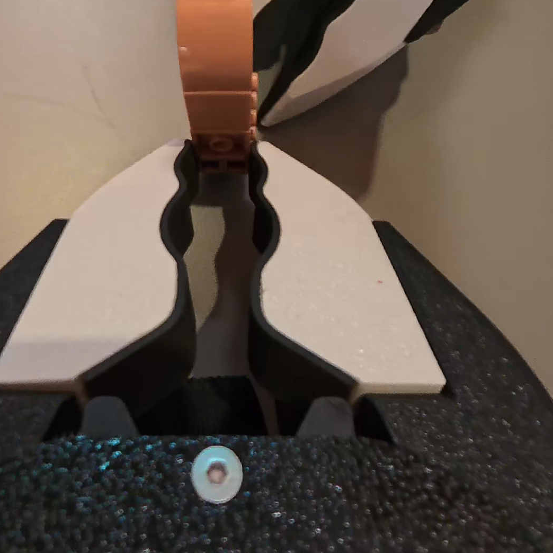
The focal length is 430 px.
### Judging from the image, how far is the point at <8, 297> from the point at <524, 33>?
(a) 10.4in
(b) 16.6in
a

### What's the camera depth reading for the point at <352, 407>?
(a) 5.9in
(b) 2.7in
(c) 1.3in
b

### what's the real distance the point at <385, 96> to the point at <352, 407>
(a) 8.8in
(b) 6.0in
b

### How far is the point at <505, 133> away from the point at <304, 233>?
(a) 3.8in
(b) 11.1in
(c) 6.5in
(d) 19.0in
c

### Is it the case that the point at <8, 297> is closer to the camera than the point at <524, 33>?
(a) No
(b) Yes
b

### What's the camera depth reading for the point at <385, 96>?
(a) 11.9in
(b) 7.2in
b

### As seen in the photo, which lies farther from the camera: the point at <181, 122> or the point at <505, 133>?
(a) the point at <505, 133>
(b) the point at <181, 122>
a

